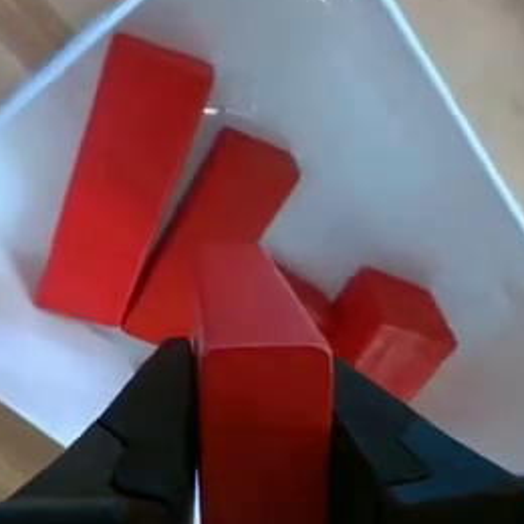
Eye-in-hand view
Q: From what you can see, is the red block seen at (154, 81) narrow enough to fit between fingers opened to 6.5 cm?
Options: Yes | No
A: Yes
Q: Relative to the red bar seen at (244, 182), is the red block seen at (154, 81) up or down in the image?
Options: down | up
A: up
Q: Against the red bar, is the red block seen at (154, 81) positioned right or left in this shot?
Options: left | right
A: left
